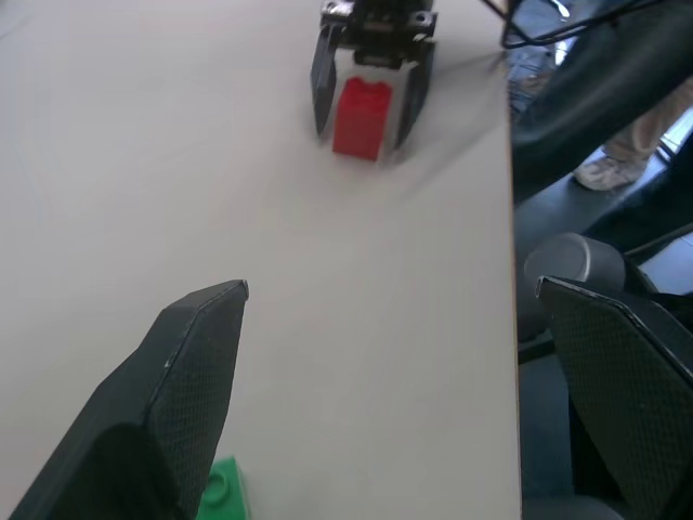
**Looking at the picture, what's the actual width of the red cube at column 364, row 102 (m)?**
Somewhere near 0.031 meters.

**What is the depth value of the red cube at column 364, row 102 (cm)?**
Maybe 27.3 centimeters.

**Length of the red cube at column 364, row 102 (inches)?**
Roughly 1.9 inches.

